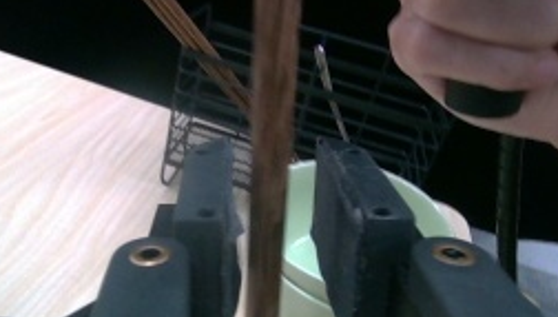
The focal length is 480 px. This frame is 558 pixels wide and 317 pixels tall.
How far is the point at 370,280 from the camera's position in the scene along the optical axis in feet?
0.268

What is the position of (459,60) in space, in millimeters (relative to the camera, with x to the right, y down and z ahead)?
(60, -33, 167)

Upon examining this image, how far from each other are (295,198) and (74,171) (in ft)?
0.643

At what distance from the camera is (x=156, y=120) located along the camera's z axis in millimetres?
515

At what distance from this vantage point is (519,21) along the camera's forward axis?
15.6 cm

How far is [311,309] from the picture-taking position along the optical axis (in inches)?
10.56

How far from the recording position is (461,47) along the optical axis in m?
0.166

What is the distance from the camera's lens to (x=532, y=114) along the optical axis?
186mm

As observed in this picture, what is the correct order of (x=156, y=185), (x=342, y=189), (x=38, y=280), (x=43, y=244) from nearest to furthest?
(x=342, y=189)
(x=38, y=280)
(x=43, y=244)
(x=156, y=185)

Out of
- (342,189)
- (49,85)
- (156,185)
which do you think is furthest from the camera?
(49,85)

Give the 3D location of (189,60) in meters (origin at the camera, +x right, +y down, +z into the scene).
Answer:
(-0.070, -0.075, 0.363)

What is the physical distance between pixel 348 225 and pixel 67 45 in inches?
51.14

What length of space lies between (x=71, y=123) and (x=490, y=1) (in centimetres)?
41.0

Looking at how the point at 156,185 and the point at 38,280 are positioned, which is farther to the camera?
the point at 156,185

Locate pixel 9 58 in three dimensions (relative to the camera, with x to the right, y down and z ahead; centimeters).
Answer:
(-32.3, -12.0, 54.1)

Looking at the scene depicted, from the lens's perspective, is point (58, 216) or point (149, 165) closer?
point (58, 216)

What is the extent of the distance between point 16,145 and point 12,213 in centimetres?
9.5

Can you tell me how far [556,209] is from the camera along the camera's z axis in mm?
1394

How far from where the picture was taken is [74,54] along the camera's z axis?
1.215 metres

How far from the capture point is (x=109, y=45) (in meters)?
1.169

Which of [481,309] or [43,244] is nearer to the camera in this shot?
[481,309]

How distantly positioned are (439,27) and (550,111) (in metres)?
0.057

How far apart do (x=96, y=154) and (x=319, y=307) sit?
0.266 m
